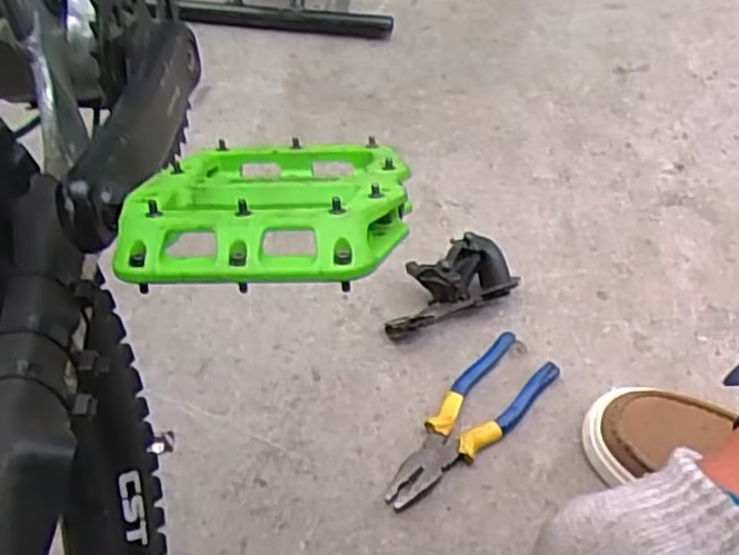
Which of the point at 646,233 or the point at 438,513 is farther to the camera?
the point at 646,233

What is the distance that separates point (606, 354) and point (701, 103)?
37.7cm

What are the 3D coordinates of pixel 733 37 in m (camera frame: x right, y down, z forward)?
(0.466, -0.306, 0.933)

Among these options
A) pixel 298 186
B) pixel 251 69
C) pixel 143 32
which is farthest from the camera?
pixel 251 69

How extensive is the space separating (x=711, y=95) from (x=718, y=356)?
365 millimetres

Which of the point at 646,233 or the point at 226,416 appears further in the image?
the point at 646,233

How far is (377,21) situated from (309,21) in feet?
0.288

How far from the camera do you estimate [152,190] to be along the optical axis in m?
0.273

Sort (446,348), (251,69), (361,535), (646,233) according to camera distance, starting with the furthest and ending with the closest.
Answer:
(251,69) → (646,233) → (446,348) → (361,535)

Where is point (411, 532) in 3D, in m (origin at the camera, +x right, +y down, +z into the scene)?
(0.035, 0.208, 0.595)

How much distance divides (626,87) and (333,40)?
1.213 ft

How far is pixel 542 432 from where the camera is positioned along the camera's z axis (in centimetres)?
64.4

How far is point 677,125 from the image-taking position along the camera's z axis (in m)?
0.855

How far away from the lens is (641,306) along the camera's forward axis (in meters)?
0.715

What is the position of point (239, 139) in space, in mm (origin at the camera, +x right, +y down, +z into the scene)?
(-152, -161, 864)

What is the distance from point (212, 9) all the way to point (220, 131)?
0.201 m

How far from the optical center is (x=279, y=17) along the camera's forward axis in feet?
3.137

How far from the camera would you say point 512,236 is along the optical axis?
2.536 ft

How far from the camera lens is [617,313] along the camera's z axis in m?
0.710

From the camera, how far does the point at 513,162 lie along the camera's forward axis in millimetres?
827

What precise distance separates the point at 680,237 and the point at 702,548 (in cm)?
52.5

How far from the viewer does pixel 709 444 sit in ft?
1.863
